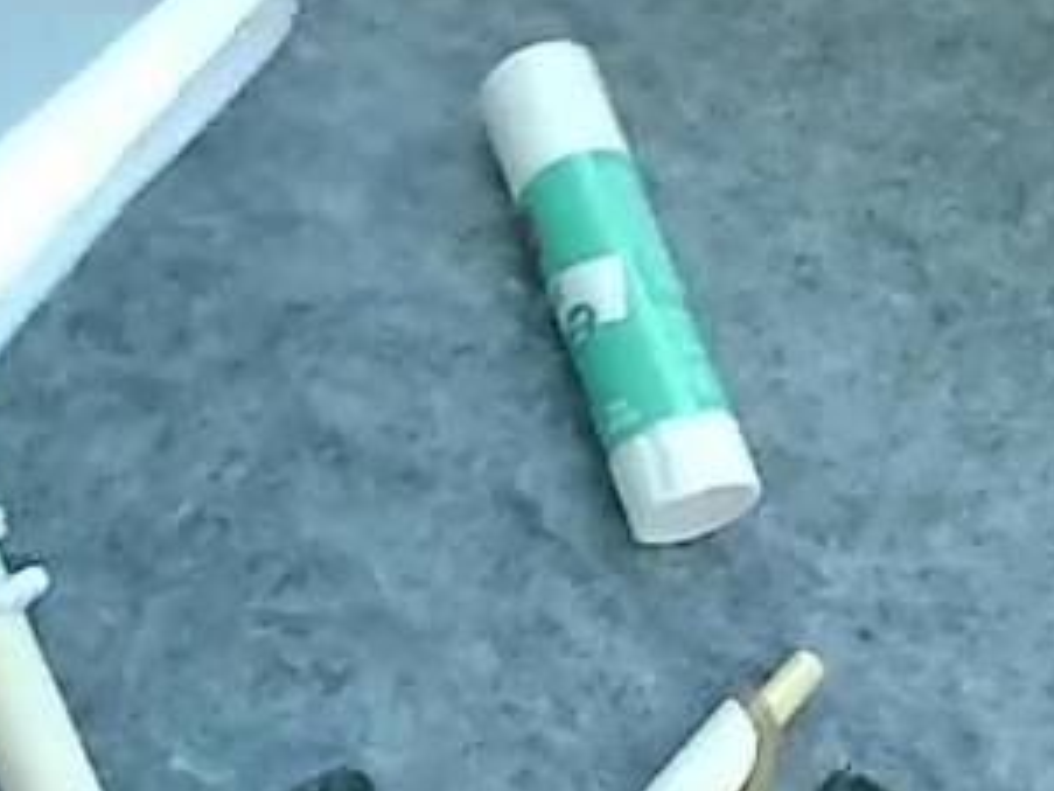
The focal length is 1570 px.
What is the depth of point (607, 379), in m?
0.240
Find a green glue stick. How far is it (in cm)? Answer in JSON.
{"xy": [681, 463], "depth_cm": 23.2}
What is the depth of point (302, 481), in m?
0.247
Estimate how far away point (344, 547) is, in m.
0.243
